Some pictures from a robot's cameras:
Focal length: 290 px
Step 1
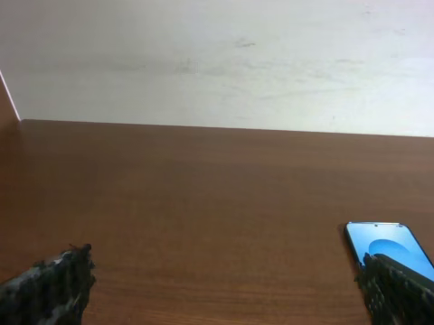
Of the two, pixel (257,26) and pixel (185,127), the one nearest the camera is pixel (257,26).
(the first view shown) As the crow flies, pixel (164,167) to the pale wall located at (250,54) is 10.5 in.
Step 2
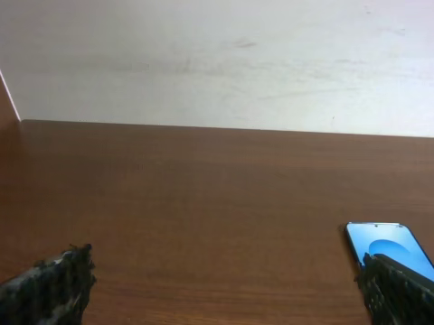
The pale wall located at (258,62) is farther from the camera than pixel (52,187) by 4.2 in.
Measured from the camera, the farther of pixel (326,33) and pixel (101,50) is pixel (101,50).
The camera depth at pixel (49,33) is 23.8 in.
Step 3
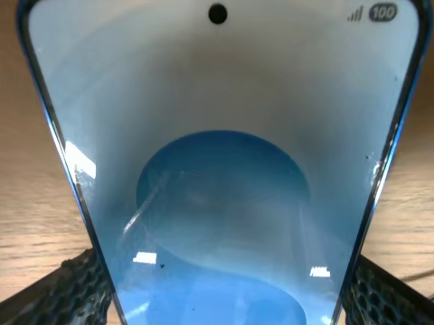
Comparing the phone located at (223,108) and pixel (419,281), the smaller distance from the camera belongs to the phone located at (223,108).
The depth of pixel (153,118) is 6.7 in.
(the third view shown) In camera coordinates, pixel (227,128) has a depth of 6.8 in.
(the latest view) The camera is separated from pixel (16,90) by 6.7 in.
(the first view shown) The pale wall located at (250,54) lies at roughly 21.9 in from the camera.
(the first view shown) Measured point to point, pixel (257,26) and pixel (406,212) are 15.5 in apart.
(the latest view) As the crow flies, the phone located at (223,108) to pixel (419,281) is 8.1 in.
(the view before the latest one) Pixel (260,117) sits 24.2 in from the camera.
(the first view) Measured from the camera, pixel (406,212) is 14.7 in away.
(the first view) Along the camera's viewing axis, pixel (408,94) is 21.3 in out.
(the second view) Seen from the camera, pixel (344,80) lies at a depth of 21.6 in.
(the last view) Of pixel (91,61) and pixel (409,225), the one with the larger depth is pixel (409,225).
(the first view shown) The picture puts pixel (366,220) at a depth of 14.3 in.
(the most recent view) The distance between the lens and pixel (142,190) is 7.0 in.
